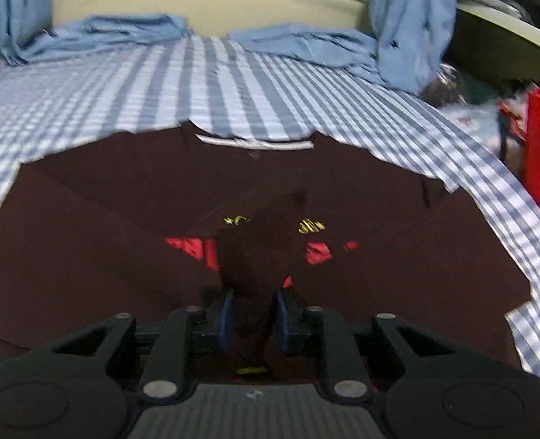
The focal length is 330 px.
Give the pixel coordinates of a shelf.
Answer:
[533,35]

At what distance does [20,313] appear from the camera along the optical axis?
21.6 cm

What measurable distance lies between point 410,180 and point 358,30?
790 mm

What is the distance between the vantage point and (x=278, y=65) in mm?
832

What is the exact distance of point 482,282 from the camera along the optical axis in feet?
1.094

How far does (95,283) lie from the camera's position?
0.265 m

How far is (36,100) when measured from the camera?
51.6 cm

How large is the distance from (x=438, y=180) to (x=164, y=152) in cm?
42.4

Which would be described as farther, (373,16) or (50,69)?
(373,16)

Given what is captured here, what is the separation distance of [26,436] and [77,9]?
4.004ft

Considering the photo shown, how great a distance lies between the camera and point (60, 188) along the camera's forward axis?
335 mm

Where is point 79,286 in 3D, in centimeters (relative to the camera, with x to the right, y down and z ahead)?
(-17.5, 6.3, 25.7)

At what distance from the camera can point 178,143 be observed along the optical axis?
17.53 inches

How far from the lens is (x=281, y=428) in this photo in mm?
50

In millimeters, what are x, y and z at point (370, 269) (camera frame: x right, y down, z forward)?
(110, 54, 341)

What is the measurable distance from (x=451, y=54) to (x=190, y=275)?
1387mm

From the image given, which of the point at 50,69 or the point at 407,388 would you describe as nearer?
the point at 407,388

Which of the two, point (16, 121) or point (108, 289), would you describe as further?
point (16, 121)
